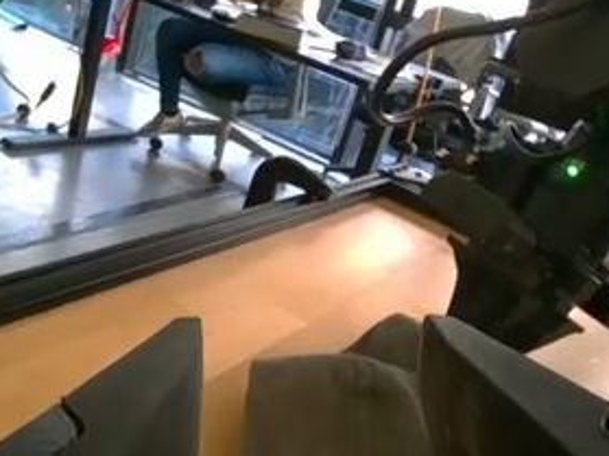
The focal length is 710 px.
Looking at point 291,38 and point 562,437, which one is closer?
point 562,437

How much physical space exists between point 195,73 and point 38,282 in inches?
124.62

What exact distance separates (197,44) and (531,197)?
3.25 m

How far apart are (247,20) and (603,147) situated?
2.31 metres

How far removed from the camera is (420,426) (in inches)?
14.96

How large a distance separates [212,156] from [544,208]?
356.6 cm

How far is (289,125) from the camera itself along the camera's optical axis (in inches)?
148.62

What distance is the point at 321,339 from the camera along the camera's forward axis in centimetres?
47.6

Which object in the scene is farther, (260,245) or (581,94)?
(260,245)

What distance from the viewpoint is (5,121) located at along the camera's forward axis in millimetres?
3375

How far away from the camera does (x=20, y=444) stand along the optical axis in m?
0.06

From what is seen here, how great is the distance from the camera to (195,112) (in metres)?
3.85

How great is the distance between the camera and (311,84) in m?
3.59

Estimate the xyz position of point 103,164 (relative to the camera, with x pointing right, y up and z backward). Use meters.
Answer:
(-0.950, 0.298, -3.255)

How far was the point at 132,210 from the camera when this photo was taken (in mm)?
2892

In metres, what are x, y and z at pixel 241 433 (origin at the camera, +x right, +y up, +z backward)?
(-0.033, -0.105, -0.360)

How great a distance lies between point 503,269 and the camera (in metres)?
0.37

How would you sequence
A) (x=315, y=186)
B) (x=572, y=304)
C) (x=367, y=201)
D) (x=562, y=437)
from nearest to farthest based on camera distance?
(x=562, y=437) → (x=572, y=304) → (x=315, y=186) → (x=367, y=201)

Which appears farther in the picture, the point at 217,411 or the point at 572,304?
the point at 572,304

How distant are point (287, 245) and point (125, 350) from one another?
23.4cm

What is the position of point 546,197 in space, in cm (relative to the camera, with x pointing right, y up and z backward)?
(13.3, 1.7, -40.2)

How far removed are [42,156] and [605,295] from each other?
3043 millimetres

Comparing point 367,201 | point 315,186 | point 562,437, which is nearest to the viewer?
point 562,437
